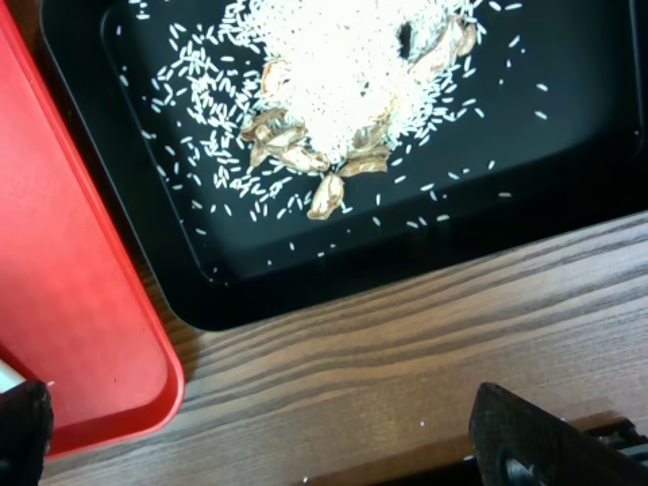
Checking: how far is the black tray at <596, 164> from my camera right now?
(A) 423mm (B) 225mm
Answer:
B
Work out how much the end effector should move sideways and vertically to point at the black tray at <596, 164>.
(A) left by 173mm; up by 14mm (B) right by 173mm; up by 14mm
Answer:
B
